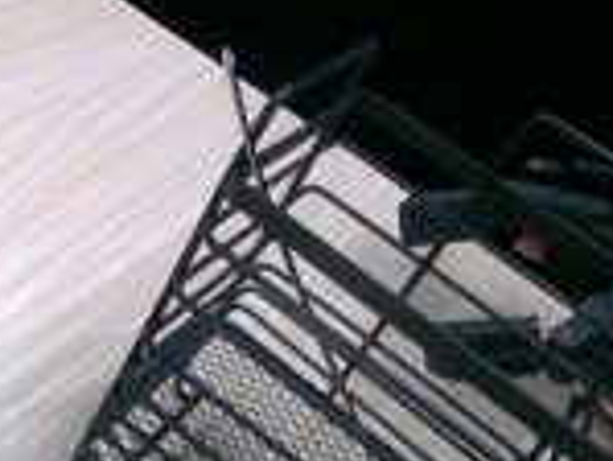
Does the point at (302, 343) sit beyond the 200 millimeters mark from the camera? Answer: yes
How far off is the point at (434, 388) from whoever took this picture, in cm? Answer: approx. 37.1 centimeters
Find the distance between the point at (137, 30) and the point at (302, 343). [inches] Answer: approx. 9.3 inches
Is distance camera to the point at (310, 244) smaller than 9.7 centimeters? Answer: no
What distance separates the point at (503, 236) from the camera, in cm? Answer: approx. 42.4 centimeters
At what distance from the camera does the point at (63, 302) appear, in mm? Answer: approx. 322 millimeters
